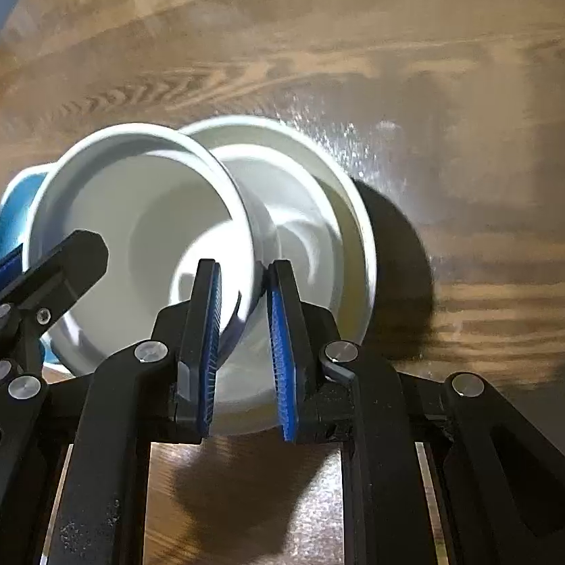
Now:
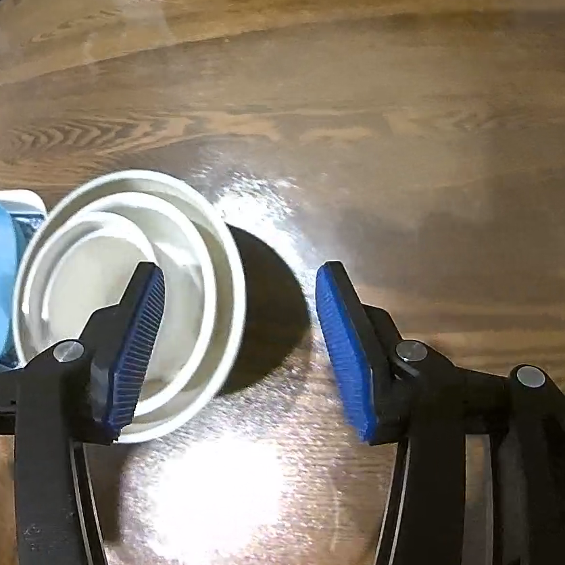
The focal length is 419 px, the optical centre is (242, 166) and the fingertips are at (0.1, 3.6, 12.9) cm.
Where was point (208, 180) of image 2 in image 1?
[301, 127]
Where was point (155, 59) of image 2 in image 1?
[219, 4]
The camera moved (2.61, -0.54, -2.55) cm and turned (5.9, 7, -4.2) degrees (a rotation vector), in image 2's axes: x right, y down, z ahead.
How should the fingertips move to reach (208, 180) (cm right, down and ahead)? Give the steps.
Match in image 1: (301, 127)
Lens distortion: small
Corrected for the turn = (301, 127) rotated by (-5.9, -7, 4.2) degrees = (250, 173)
Parallax in x = 250 − 208 = 42 px
Pixels from centre = 250 − 242 = 8 px
Depth = (focal length × move right − pixels from centre × move ahead) / parallax = (419 × 2.61 − 8 × (-2.55)) / 42 = (1093.59 − (-20.4)) / 42 = 1113.99 / 42 = 26.5 cm
Right of the camera = (x − centre x) × depth / focal length = (208 − 242) × 26.5 / 419 = -2.2 cm
Down from the camera = (y − centre y) × depth / focal length = (180 − 166) × 26.5 / 419 = 0.9 cm
From the fingertips = (right, down, depth) − fingertips = (-2.2, 0.9, 26.5) − (0.1, 3.6, 12.9) = (-2.3, -2.7, 13.6) cm
Would the fingertips close on that exact spot? no
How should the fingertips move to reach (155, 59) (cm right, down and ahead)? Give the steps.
Match in image 1: (219, 4)
Lens distortion: too large to triangulate
Estimated depth ≈ 33.5 cm
Right of the camera ≈ -7.2 cm
Down from the camera ≈ -8.8 cm
From the fingertips = (right, down, depth) − fingertips = (-7.2, -8.8, 33.5) − (0.1, 3.6, 12.9) = (-7.3, -12.4, 20.6) cm
Would the fingertips close on that exact spot? no
